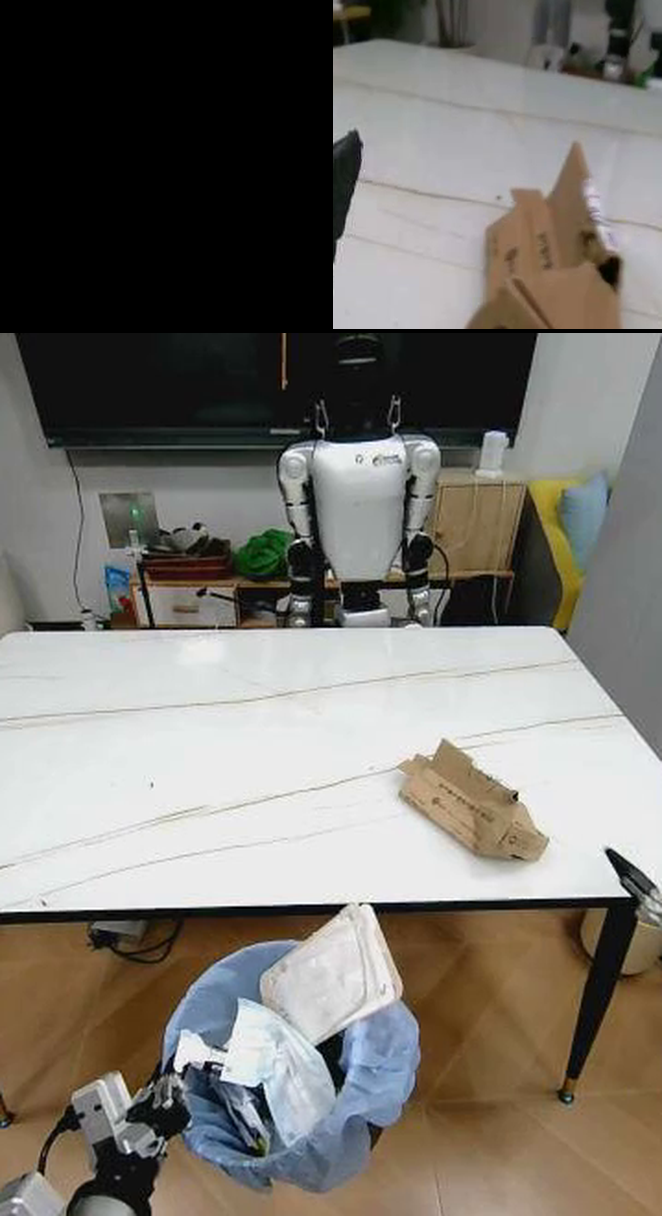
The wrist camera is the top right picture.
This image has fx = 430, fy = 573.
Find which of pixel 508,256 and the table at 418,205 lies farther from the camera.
The table at 418,205.
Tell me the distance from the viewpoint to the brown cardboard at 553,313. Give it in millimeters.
227 mm.
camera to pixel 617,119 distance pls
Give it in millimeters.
719 mm.
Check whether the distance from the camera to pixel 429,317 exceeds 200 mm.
Yes.
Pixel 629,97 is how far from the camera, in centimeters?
83 cm.
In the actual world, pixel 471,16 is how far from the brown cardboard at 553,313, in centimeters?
291 cm.
